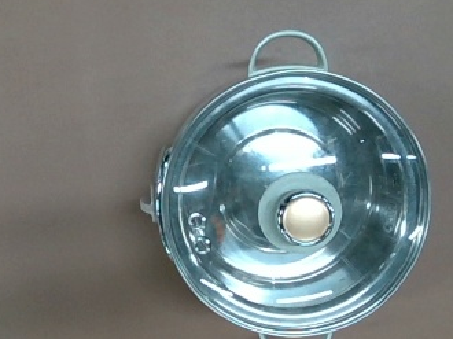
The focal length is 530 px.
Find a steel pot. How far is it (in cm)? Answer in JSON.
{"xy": [298, 213], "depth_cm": 42.2}
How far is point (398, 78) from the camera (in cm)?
58.8
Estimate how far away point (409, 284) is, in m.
0.614
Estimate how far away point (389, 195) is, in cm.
50.6
